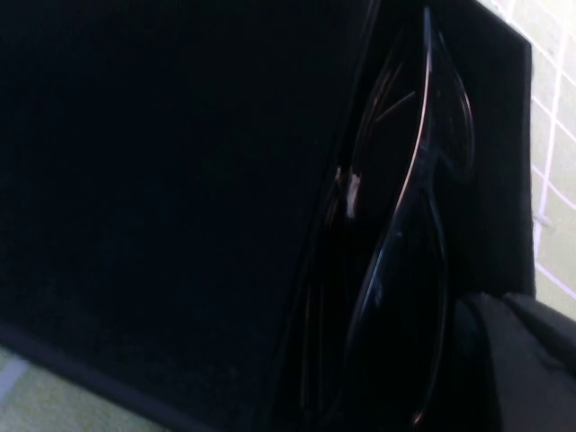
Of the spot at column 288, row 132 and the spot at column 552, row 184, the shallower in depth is the spot at column 288, row 132.
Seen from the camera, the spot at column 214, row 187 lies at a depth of 125 millimetres.
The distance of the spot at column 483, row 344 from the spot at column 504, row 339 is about 4 millimetres.
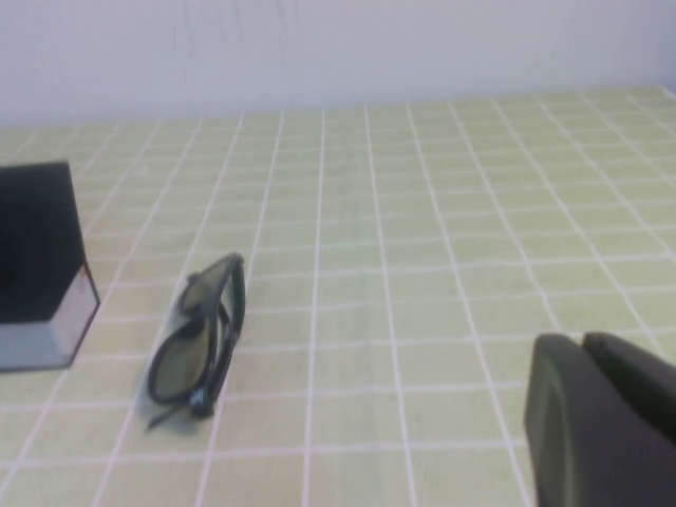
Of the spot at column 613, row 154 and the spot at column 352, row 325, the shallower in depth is the spot at column 352, row 325.
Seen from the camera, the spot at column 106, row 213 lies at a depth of 526 millimetres.
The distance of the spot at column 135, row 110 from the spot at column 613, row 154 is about 498 millimetres.
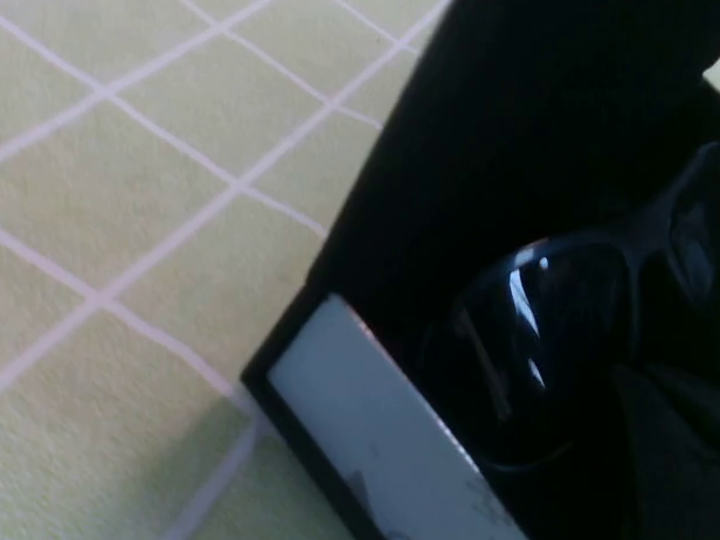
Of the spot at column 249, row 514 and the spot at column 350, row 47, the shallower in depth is the spot at column 249, row 514.
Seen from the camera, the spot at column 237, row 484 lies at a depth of 126 millimetres.
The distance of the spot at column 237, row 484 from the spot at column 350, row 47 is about 146 millimetres.
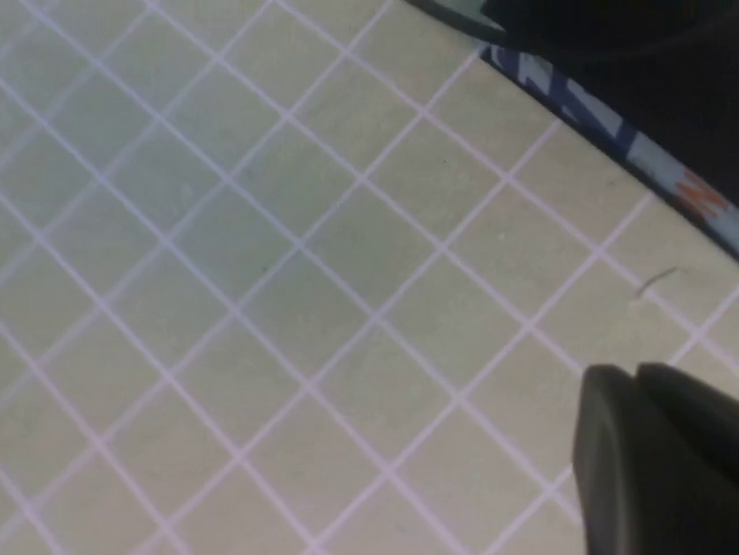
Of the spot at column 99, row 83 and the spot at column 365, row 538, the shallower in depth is the spot at column 365, row 538.
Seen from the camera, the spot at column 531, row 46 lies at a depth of 278 millimetres.
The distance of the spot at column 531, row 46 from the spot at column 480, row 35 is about 31 millimetres.
